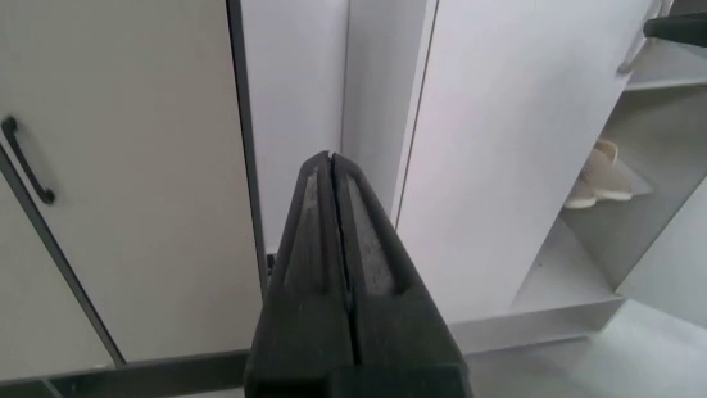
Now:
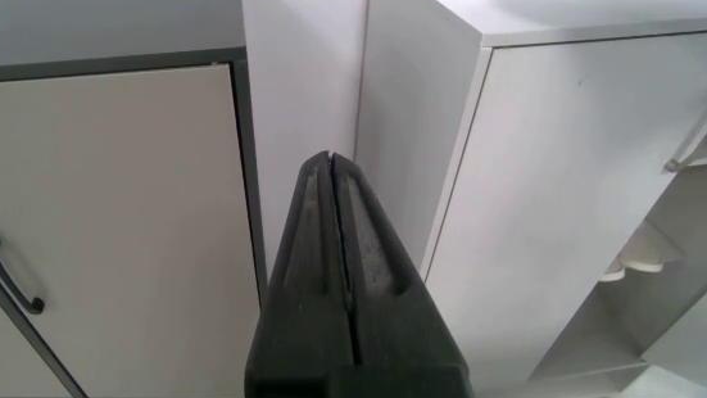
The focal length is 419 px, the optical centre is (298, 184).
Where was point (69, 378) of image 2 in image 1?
[75, 285]
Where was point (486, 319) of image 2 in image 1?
[466, 235]
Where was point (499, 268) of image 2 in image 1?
[475, 176]
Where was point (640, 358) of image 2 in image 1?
[616, 292]
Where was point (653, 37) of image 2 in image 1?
out of view
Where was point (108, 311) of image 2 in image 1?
[113, 208]
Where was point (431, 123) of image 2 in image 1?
[407, 24]
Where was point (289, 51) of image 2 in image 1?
out of view
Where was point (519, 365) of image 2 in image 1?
[500, 292]
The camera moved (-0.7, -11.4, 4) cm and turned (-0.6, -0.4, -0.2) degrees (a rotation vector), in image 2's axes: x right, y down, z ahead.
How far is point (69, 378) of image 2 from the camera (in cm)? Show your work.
Match in image 1: (75, 285)
Lens distortion: small
Corrected for the turn = (75, 285) rotated by (0.6, 0.4, 0.2) degrees = (79, 279)
Disparity in y = 279 - 378 = -99 px
Pixels from centre = 279 - 184 = 95 px
Depth = (focal length * move down - pixels from centre * move ahead) / disparity = (419 * (-11.4) - 95 * 4) / (-99) = (-4776.6 - 380) / (-99) = -5156.6 / (-99) = 52.1 cm
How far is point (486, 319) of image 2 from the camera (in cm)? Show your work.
Match in image 1: (466, 235)
Lens distortion: small
Corrected for the turn = (466, 235) rotated by (0.6, 0.4, 0.2) degrees = (469, 231)
Disparity in y = 231 - 319 = -88 px
Pixels from centre = 231 - 184 = 47 px
Depth = (focal length * move down - pixels from centre * move ahead) / disparity = (419 * (-11.4) - 47 * 4) / (-88) = (-4776.6 - 188) / (-88) = -4964.6 / (-88) = 56.4 cm
